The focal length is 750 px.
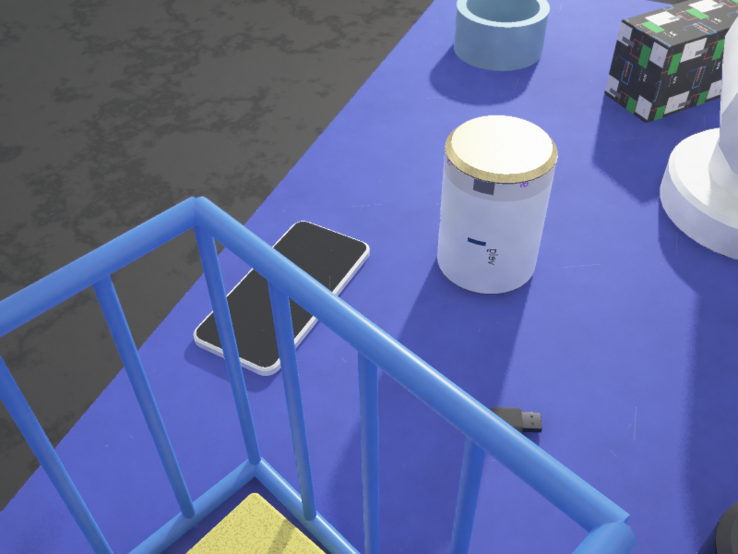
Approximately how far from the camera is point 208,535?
378 mm

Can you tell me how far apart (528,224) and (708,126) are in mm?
306

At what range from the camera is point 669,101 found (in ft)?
2.284

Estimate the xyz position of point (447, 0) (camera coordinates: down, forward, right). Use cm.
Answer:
(-32.8, 88.9, 9.4)

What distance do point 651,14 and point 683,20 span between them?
0.028 metres

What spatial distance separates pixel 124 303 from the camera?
1.423m

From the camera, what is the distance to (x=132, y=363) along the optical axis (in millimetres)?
318

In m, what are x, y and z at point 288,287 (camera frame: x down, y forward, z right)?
(0.004, 0.269, -0.029)

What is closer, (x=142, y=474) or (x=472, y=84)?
(x=142, y=474)

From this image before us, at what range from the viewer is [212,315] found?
52.7 centimetres

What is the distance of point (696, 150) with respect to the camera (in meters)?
0.613

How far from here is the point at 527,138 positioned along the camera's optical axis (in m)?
0.498

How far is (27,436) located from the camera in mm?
298

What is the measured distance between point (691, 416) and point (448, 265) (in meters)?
0.189

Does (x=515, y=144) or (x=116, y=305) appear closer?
(x=116, y=305)

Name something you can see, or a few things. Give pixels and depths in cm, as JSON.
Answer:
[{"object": "phone", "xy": [253, 297], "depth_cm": 53.9}, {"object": "can", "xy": [493, 202], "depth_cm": 48.4}]

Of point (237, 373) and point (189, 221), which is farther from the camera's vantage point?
point (237, 373)

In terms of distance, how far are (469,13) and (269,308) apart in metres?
0.408
